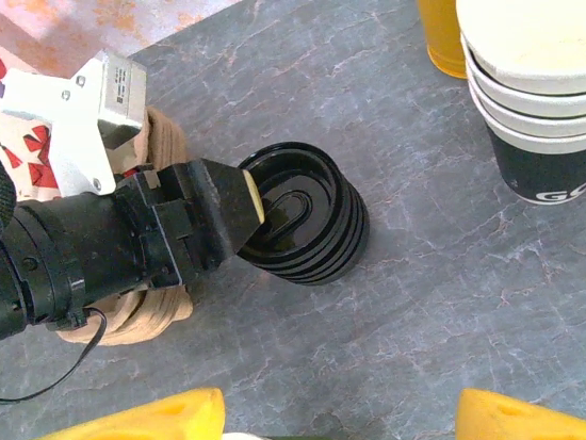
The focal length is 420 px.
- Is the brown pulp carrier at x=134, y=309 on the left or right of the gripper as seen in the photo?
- left
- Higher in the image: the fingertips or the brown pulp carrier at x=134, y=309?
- the brown pulp carrier at x=134, y=309
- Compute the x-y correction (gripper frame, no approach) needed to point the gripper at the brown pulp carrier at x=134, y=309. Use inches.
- left by 6.1 inches and down by 4.0 inches
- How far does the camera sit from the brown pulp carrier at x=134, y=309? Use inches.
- 12.2 inches
